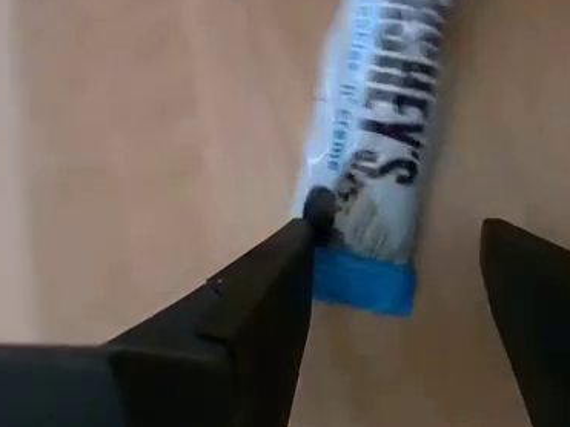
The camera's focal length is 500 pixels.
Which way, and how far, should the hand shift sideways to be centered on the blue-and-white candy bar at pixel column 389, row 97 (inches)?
To line the gripper up with the blue-and-white candy bar at pixel column 389, row 97, it needs to move 0.1 inches left.

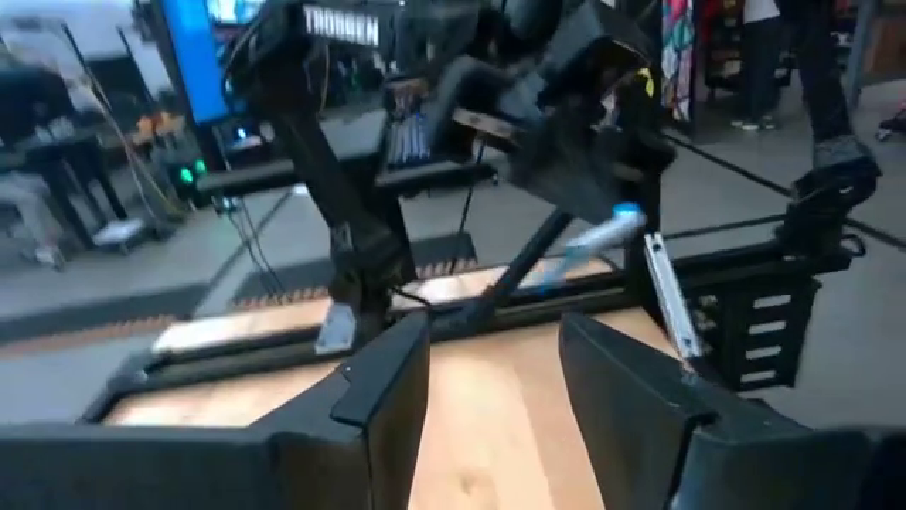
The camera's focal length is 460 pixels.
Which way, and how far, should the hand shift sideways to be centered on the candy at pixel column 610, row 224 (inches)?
To line the gripper up with the candy at pixel column 610, row 224, it needs to move 3.0 inches right.

